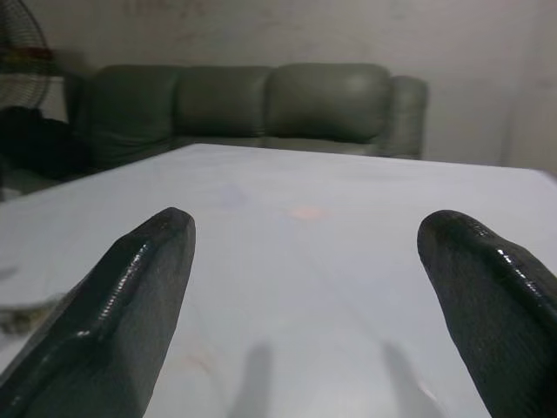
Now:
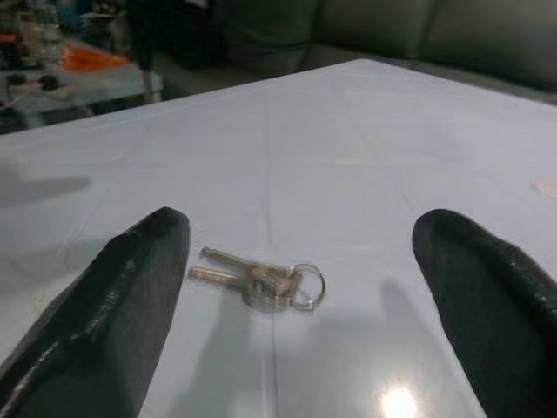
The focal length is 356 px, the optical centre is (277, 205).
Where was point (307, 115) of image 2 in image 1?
[124, 195]
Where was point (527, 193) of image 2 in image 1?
[281, 216]
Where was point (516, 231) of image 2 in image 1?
[258, 241]
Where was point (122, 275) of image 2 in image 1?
on the gripper
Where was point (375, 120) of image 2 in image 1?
[184, 188]
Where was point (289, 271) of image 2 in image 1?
hidden
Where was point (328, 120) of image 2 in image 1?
[142, 195]
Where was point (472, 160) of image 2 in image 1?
[251, 202]
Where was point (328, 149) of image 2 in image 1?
[131, 216]
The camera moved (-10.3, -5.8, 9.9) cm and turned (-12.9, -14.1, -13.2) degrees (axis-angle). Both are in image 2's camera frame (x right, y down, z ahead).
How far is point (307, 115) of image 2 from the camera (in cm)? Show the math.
Match in image 1: (124, 195)
Lens distortion: small
Without the rotation = (124, 195) rotated by (12.9, 14.1, 13.2) degrees = (230, 92)
Parallax in x = 230 - 307 = -77 px
Pixels from centre = 230 - 277 = -47 px
Depth = (focal length · move right - pixels from centre · move ahead) / parallax = (356 · (-10.3) - (-47) · 9.9) / (-77) = (-3666.8 - (-465.3)) / (-77) = -3201.5 / (-77) = 41.6 cm
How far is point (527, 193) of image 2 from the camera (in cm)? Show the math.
Match in image 1: (281, 216)
Lens distortion: small
Without the rotation = (281, 216) rotated by (12.9, 14.1, 13.2) degrees = (378, 145)
Parallax in x = 378 - 527 = -149 px
Pixels from centre = 378 - 277 = 101 px
Depth = (focal length · move right - pixels from centre · move ahead) / parallax = (356 · (-10.3) - 101 · 9.9) / (-149) = (-3666.8 - 999.9) / (-149) = -4666.7 / (-149) = 31.3 cm
